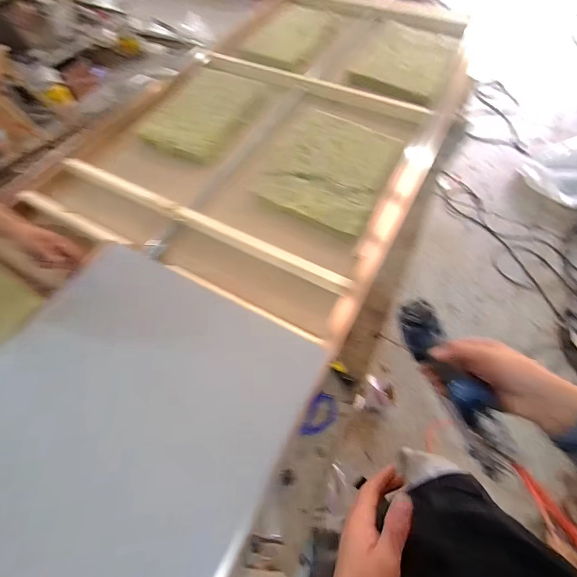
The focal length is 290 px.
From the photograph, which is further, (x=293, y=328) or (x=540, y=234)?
(x=540, y=234)

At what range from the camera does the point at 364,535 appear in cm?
32.6

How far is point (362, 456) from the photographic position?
136.2 cm

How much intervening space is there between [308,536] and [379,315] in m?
0.51

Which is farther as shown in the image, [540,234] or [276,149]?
[540,234]

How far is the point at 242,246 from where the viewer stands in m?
0.74

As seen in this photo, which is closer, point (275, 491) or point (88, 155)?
point (275, 491)

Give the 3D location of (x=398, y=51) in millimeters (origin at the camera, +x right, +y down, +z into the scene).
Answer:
(447, -962, 1189)

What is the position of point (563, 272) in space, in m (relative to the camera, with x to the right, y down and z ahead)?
(1.909, -0.108, 2.035)

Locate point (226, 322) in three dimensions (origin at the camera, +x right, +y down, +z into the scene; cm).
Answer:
(-14.2, 7.9, 67.4)

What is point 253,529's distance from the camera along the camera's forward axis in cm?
55.1

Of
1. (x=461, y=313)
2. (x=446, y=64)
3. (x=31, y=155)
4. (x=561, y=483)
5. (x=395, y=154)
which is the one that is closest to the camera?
(x=561, y=483)

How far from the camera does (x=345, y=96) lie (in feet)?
3.31

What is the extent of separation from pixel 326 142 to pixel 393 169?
0.807ft

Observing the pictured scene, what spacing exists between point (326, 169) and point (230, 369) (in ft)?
2.09

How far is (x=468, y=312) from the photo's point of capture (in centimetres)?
173.3

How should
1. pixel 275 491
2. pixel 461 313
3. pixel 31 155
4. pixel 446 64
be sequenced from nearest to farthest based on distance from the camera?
pixel 275 491 < pixel 446 64 < pixel 461 313 < pixel 31 155

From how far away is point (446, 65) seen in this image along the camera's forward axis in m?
1.18

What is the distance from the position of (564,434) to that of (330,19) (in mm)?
1760

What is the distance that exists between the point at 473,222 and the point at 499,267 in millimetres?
391

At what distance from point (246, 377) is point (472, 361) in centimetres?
45.9

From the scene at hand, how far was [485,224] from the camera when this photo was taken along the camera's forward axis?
7.307 feet

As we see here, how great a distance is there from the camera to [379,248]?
0.69 meters
